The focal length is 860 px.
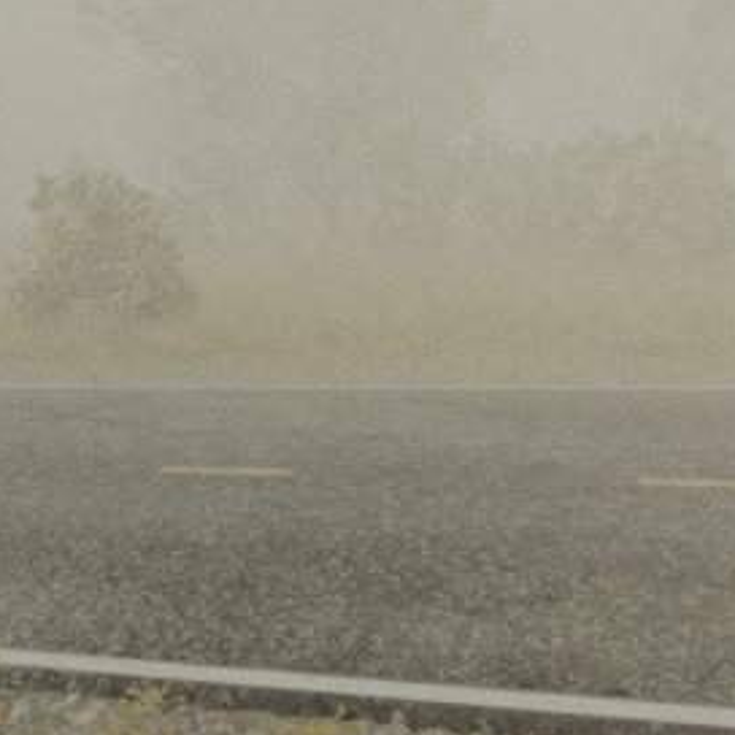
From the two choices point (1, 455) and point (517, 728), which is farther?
point (1, 455)

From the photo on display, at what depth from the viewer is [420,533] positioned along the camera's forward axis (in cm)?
897

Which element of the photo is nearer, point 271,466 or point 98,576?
point 98,576

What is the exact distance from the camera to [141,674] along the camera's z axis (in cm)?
733

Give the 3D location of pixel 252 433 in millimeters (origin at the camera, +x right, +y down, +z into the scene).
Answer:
(-1596, 905, 12105)

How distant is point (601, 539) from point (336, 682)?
3104mm

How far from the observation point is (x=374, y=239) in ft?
85.8

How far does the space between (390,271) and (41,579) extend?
1491 cm

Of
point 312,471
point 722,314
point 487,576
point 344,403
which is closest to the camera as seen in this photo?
point 487,576

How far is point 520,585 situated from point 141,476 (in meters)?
5.19

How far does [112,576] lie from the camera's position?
874 cm

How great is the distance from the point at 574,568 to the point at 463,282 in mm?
13741

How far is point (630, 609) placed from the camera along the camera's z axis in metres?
7.49

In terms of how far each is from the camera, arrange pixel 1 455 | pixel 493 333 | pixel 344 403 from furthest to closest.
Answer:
pixel 493 333, pixel 344 403, pixel 1 455

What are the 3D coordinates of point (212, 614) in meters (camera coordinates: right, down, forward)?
(-1.41, 2.24, 7.99)

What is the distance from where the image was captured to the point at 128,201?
19.5 metres

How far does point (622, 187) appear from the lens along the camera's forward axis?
20660 mm

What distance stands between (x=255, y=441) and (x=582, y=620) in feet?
18.5

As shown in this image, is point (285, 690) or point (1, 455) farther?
point (1, 455)

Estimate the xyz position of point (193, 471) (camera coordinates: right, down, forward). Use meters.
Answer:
(-2.19, 1.29, 10.95)
